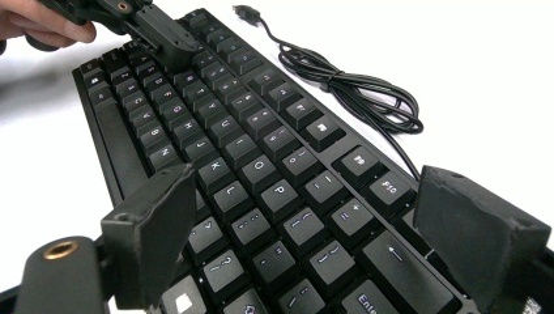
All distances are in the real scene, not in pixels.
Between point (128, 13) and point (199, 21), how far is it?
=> approximately 8.5 cm
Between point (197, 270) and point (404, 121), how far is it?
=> approximately 14.2 cm
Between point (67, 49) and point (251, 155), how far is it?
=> approximately 27.3 cm
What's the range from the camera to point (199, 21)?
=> approximately 24.9 cm
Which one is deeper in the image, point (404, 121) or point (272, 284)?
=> point (404, 121)
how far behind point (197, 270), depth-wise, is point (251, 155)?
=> approximately 2.8 cm
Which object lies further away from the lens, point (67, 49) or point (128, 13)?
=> point (67, 49)
